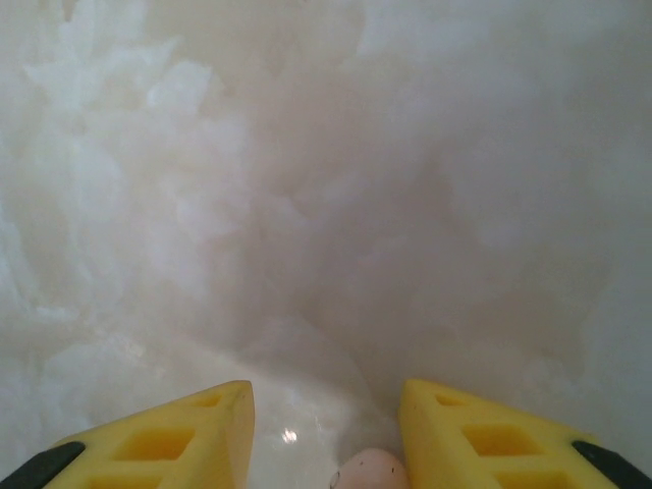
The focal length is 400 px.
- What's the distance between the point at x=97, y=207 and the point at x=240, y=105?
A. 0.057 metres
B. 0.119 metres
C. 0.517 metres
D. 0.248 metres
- A. 0.057 metres
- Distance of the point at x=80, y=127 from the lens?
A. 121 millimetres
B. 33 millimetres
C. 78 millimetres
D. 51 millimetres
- A. 121 millimetres
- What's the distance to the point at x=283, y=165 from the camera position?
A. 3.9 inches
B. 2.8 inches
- A. 3.9 inches
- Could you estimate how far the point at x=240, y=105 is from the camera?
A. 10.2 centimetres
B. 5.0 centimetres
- A. 10.2 centimetres
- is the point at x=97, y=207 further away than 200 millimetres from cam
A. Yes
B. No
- B. No
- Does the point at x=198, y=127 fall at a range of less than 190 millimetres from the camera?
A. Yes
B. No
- A. Yes
